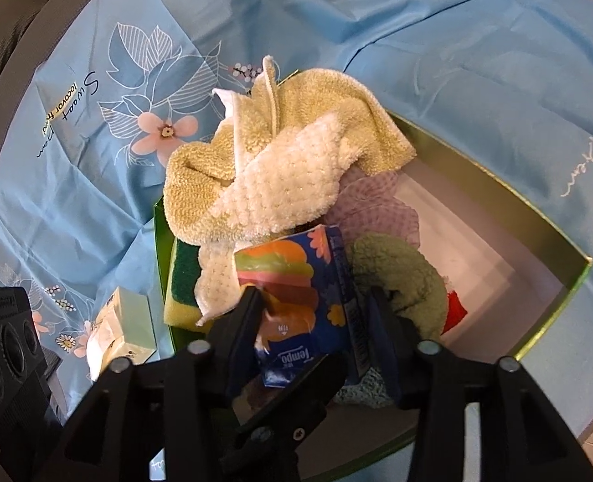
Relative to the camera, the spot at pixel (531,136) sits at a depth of 159 mm.
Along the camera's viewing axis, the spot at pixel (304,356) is 114 mm out.
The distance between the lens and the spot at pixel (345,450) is 142 mm.
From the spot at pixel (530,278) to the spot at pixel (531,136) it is 127 mm.
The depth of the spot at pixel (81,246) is 386 mm.
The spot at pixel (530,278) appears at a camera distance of 125 mm.
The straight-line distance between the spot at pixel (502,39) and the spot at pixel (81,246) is 699 mm.
